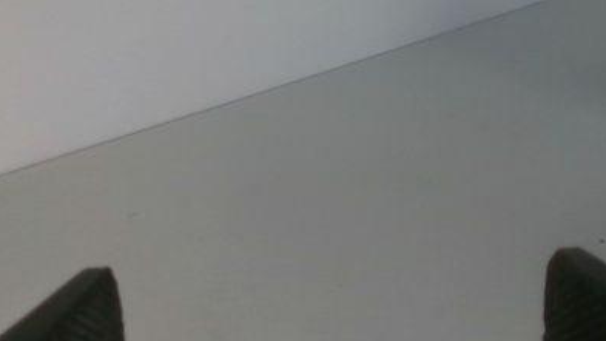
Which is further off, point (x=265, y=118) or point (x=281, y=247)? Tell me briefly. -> Point (x=265, y=118), by depth.
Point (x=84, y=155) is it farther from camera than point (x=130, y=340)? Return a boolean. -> True
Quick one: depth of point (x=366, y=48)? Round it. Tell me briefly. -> Roughly 32 inches.
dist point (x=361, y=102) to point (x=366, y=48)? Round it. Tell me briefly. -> Just about 3 inches.
